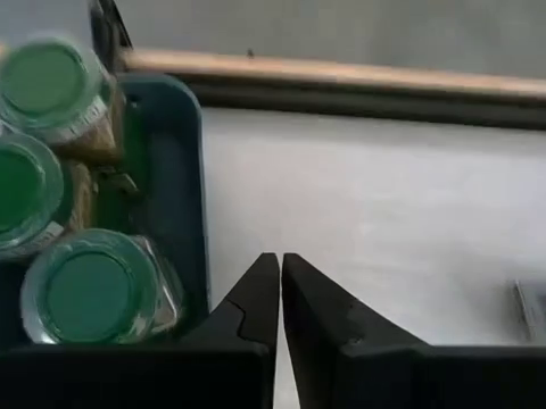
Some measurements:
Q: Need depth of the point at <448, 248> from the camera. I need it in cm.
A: 25.1 cm
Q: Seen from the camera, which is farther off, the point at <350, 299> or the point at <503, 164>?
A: the point at <503, 164>
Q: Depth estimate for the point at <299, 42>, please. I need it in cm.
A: 121.8 cm
